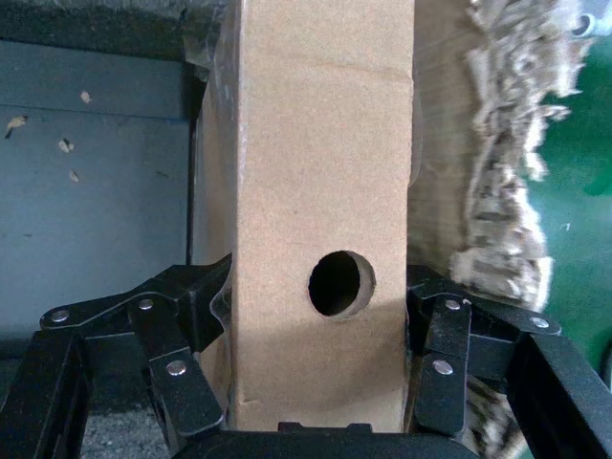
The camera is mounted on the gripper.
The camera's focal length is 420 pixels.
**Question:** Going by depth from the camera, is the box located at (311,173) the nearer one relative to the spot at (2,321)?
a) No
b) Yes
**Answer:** b)

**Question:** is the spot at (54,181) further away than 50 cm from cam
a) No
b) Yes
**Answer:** a)

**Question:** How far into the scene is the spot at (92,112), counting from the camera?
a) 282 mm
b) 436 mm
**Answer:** a)

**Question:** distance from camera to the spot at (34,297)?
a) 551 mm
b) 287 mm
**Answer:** b)

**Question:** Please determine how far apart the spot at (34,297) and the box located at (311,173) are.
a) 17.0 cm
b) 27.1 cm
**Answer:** b)

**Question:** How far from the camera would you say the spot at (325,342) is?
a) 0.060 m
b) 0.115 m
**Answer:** b)

